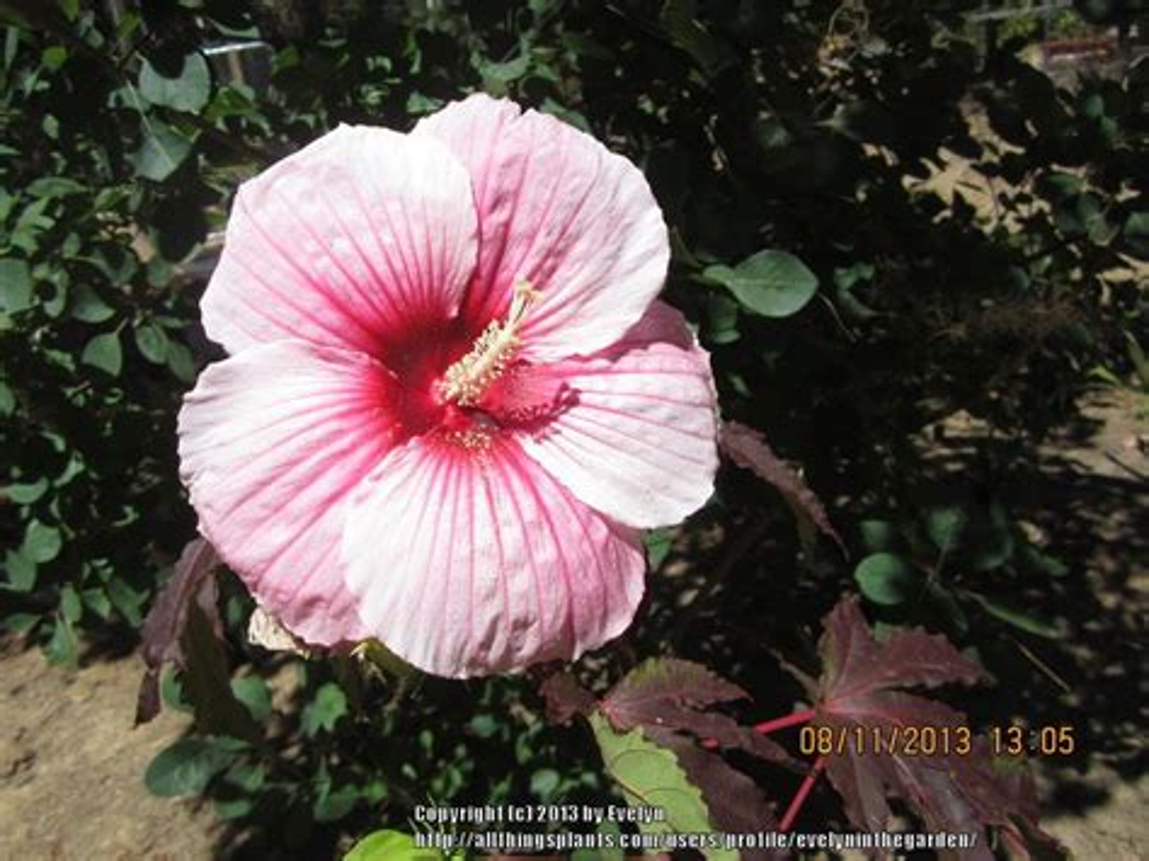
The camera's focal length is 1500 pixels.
Question: Does the gap between the lens and the pink petal near <284, 471> exceed 10 inches? (Y/N)
Answer: Y

Question: Does the burgundy leaf near <684, 706> or the pink hibiscus bloom sit farther from the camera? Use a full sentence.
Answer: Of the burgundy leaf near <684, 706> and the pink hibiscus bloom, the more remote from the camera is the burgundy leaf.

Question: quick q: the spot at <888, 736> farther from cam than the spot at <626, 503>? (Y/N)
Answer: Y

Question: distance from the spot at <573, 413> to the burgundy leaf near <684, 706>, in inches? Use a full sentence.
Answer: The estimated distance from the burgundy leaf near <684, 706> to the spot at <573, 413> is 6.9 inches.

Question: Range to the spot at <449, 200>, in inches? Use a full sentence.
Answer: From the lens, the spot at <449, 200> is about 21.5 inches away.

Question: How far away does the spot at <573, 413> sit from the point where this was shot, in inches? Use a full sentence.
Answer: The z-distance from the camera to the spot at <573, 413> is 22.2 inches.

Question: Length of the straight line joining the pink petal near <284, 471> and the pink hibiscus bloom near <447, 389>, in inches? Use a full sentence.
Answer: Between the pink petal near <284, 471> and the pink hibiscus bloom near <447, 389>, the distance is 3.2 inches.

